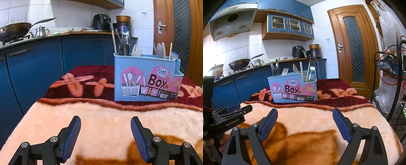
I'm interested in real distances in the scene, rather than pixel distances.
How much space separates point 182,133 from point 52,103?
11.56 inches

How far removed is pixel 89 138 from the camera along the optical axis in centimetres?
15.3

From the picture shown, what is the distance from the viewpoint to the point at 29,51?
19.93 inches

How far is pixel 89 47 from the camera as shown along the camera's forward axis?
87.4 cm

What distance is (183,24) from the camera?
0.949 metres

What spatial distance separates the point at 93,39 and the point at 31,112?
31.87 inches

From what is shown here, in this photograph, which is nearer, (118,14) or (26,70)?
(26,70)

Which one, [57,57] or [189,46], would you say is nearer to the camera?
[57,57]

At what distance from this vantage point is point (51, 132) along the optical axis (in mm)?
160

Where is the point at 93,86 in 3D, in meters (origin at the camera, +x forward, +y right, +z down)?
(0.330, -0.023, 0.010)

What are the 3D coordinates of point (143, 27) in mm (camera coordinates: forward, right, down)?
(1379, 619, -848)

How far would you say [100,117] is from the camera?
198 millimetres

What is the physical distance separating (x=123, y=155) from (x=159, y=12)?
161.5 centimetres

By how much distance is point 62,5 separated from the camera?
991mm

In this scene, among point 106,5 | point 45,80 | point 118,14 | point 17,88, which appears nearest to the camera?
point 17,88

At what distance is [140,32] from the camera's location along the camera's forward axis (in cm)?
144.3

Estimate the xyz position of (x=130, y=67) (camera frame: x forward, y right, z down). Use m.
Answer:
(0.223, 0.062, -0.033)

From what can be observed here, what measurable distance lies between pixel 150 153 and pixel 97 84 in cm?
29.1

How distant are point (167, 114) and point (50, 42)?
0.700 meters

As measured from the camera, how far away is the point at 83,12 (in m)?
1.251

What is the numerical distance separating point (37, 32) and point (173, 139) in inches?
46.96

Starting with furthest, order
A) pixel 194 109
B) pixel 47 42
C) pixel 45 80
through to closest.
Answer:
pixel 45 80, pixel 47 42, pixel 194 109

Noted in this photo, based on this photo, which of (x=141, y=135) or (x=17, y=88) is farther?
(x=17, y=88)
